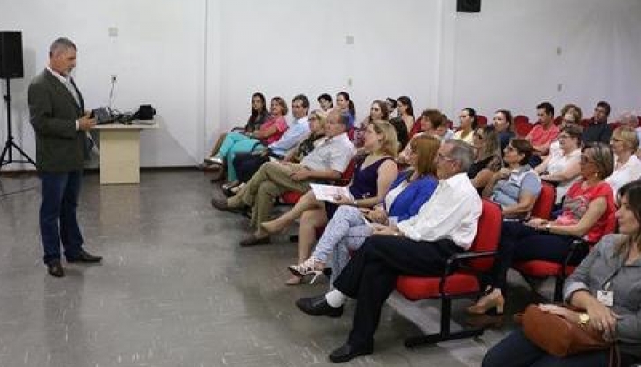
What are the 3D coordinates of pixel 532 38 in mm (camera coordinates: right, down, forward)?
(3470, -2377, 11027)

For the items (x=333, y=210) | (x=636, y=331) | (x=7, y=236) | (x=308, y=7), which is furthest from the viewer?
(x=308, y=7)

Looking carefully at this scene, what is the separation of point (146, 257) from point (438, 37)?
264 inches

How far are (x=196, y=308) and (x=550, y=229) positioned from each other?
2128mm

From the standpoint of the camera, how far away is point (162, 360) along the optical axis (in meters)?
3.36

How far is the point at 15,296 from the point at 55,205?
64cm

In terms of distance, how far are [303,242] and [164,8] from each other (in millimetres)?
5528

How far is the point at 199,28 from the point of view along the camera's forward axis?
30.4 feet

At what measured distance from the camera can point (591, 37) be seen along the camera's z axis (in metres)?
11.4

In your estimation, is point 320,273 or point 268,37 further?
point 268,37

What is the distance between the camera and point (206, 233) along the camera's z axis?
589cm

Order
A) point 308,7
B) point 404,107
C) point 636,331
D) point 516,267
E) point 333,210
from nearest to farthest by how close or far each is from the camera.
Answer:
point 636,331, point 516,267, point 333,210, point 404,107, point 308,7

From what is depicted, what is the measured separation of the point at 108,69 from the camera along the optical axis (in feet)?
29.5

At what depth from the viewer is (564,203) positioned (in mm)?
4189

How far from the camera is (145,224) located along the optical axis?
6.15 m

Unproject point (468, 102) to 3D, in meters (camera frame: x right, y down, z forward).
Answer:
(2.36, -1.29, 10.74)

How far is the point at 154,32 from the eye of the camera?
908 cm

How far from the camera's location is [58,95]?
4.43 m

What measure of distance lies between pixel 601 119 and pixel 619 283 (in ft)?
23.1

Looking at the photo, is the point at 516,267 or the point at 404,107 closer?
the point at 516,267

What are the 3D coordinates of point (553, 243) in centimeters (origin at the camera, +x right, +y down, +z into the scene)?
(130, 33, 376)

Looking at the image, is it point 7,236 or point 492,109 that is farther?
point 492,109

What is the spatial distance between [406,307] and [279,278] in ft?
3.18
